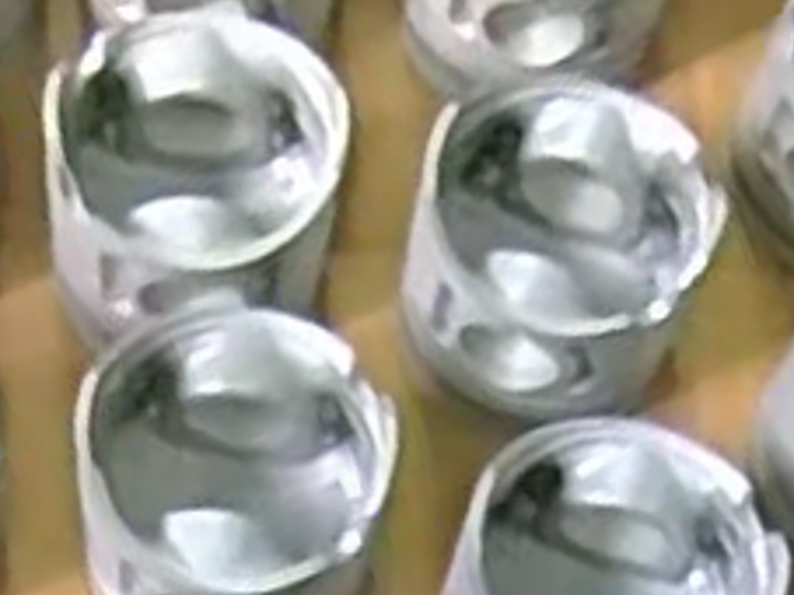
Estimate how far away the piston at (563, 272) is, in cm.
73.0
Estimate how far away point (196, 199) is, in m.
0.690
